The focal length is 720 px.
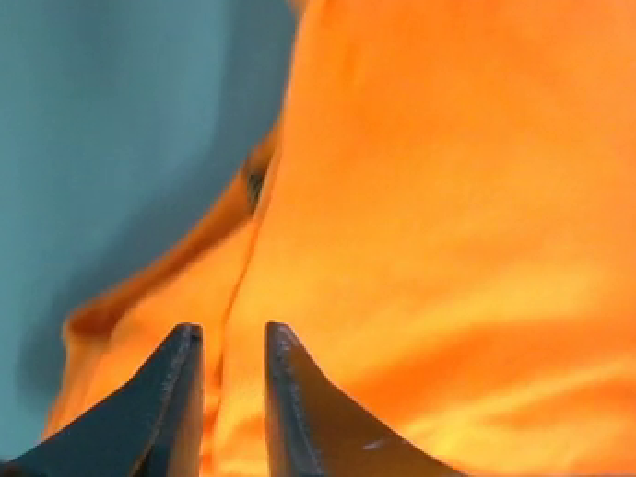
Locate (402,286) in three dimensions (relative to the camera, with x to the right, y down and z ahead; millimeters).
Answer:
(24, 14, 215)

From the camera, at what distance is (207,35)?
188mm

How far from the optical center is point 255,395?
21.6cm

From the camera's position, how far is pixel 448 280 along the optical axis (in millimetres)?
217

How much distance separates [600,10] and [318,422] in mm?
140

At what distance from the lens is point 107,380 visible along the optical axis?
0.205 m

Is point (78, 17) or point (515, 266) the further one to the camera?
point (515, 266)

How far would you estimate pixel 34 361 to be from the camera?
0.231m

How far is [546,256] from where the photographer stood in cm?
21.7

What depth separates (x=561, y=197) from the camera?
20.8 centimetres

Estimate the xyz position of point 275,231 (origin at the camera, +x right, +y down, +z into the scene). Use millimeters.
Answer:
(-12, -2, 194)

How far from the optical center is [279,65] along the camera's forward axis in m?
0.193

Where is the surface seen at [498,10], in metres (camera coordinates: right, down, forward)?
(0.044, -0.057, 0.185)

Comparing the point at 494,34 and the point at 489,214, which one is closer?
the point at 494,34

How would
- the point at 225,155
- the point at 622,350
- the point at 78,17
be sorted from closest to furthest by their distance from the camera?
the point at 78,17 → the point at 225,155 → the point at 622,350

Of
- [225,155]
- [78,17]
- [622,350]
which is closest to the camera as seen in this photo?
[78,17]

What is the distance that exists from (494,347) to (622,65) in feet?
0.286

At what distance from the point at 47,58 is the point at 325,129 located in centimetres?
7.7

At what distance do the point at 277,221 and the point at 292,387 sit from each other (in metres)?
0.090

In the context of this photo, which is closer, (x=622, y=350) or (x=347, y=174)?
(x=347, y=174)

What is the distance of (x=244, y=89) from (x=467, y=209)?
0.231 feet

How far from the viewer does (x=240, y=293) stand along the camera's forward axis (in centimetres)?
20.1

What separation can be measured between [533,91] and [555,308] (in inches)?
2.68
